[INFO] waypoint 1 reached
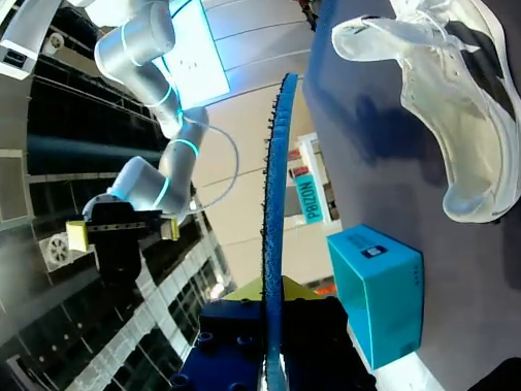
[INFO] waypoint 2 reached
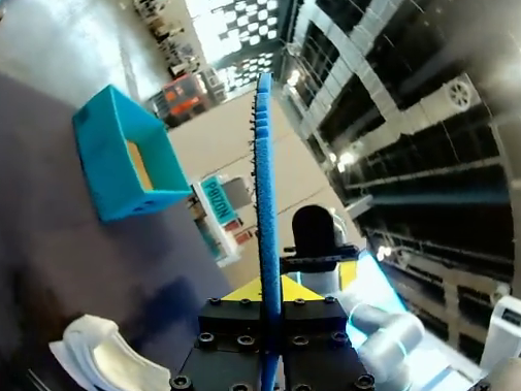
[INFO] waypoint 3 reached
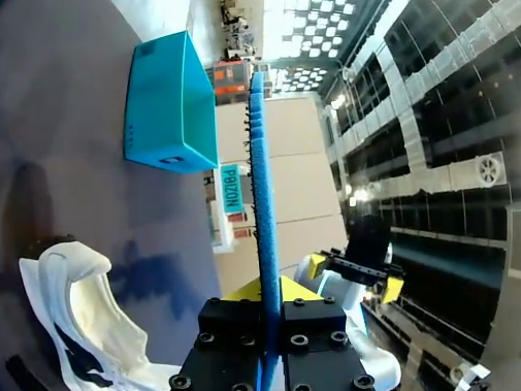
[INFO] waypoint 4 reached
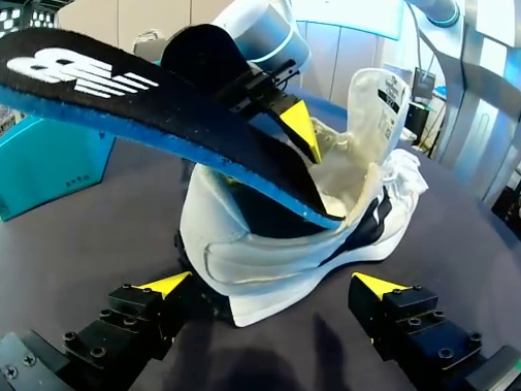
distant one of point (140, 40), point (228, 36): Point (140, 40)
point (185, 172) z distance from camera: 0.32 m
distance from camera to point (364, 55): 2.07 m
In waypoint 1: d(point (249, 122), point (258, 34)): 1.10 m
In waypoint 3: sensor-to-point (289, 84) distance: 7.71 m
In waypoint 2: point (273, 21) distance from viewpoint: 6.04 m
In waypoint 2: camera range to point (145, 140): 0.74 m
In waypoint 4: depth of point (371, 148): 0.17 m
